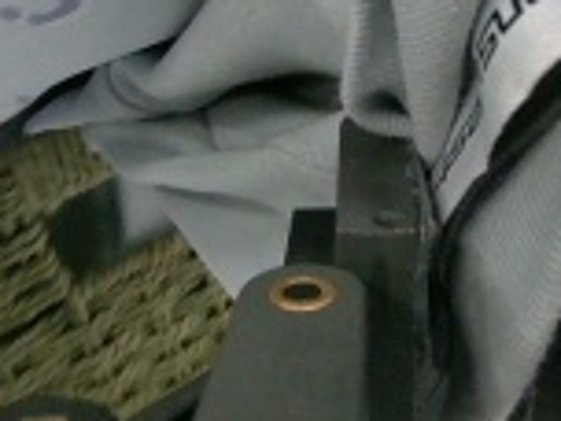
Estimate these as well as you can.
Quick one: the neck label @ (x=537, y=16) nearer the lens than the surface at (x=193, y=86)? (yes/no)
yes
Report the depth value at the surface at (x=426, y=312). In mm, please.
About 87 millimeters.
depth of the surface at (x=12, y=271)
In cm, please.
Somewhere near 22.1 centimeters.
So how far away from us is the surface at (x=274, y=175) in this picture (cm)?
The camera is 13.1 centimeters from the surface at (x=274, y=175).
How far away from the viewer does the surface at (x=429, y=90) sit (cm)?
About 8.1 centimeters.
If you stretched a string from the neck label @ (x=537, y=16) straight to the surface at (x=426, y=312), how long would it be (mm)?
Approximately 35 millimeters.
